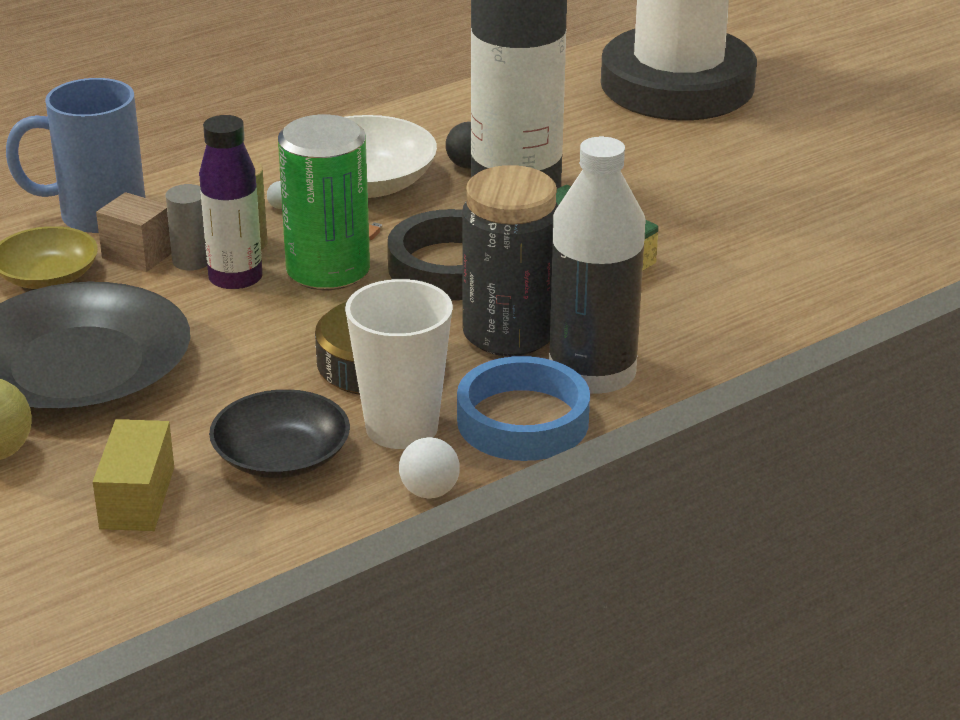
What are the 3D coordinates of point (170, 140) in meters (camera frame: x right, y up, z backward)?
(-0.607, 0.431, -3.680)

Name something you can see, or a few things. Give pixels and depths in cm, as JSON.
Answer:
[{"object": "mug", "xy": [85, 148], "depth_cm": 148.2}, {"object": "bottle", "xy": [229, 205], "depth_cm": 141.2}]

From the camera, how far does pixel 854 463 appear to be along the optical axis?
105.3cm

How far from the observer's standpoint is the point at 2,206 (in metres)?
3.457

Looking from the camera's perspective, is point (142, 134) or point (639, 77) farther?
point (142, 134)

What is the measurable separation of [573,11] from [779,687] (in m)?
3.243

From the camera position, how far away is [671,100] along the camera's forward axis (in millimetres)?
1683

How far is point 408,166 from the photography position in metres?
1.606

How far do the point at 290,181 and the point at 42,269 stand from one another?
220 millimetres

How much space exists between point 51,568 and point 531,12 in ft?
1.887

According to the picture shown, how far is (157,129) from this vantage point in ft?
12.201

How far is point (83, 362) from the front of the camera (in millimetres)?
1360

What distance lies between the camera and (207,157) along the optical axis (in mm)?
1402

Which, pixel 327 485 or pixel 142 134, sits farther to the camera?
pixel 142 134

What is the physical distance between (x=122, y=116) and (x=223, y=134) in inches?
5.39

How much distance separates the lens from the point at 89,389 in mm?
1332

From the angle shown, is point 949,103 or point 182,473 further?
point 949,103

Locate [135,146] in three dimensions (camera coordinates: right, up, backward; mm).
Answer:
(-277, 172, -1510)
